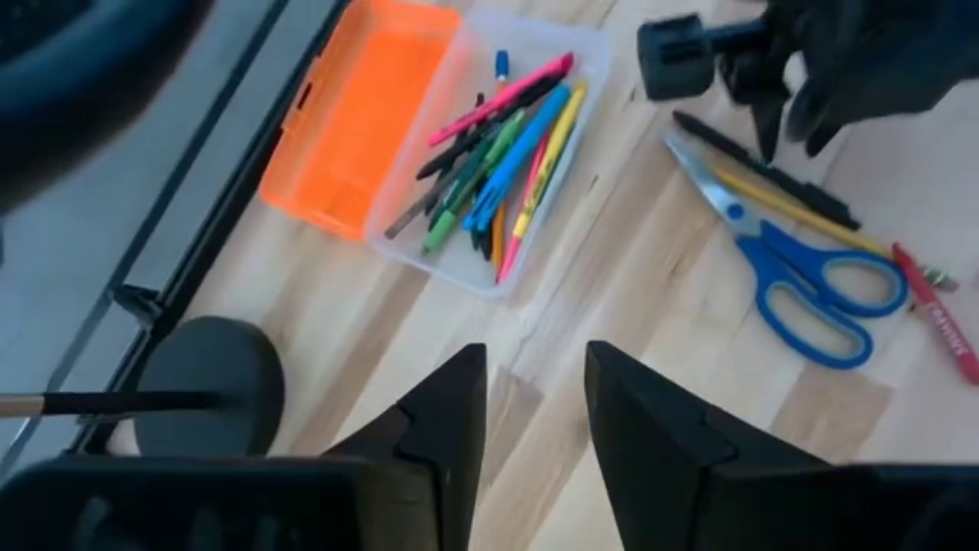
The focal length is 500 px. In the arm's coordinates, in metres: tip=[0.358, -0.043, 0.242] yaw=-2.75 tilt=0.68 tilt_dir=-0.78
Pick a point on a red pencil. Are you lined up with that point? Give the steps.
Red pencil: at (933, 306)
Going straight down, the gripper lands at: (619, 403)
Offset right in the picture ≈ 0.184 m
Offset up in the picture ≈ 0.053 m
Picture right, in the arm's axes = (cos(yaw), sin(yaw)) = (cos(-2.75), sin(-2.75)) = (-0.924, -0.382)
Picture up, in the arm's axes = (-sin(yaw), cos(yaw)) = (0.382, -0.924)
Move = offset right × picture right + offset up × picture up = 0.184 × (-0.924, -0.382) + 0.053 × (0.382, -0.924) = (-0.150, -0.119) m
Target = tip + move = (0.358, -0.043) + (-0.150, -0.119) = (0.208, -0.162) m
Distance to move = √((-0.150)² + (-0.119)²) = 0.191 m
Lined up (within 0.02 m)? 0.191 ≥ 0.02, so no
